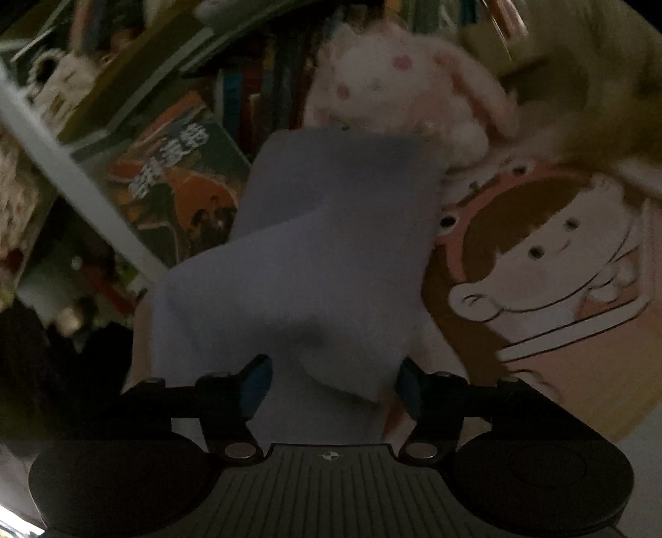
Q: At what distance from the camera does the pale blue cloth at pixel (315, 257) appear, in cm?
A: Roughly 17.3 cm.
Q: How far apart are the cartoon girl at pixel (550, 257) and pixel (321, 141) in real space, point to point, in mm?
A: Just about 212 mm.
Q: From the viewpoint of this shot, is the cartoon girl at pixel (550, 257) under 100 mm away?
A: No
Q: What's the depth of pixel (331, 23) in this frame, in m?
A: Roughly 0.292 m from the viewpoint.
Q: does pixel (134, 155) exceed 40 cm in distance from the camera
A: No
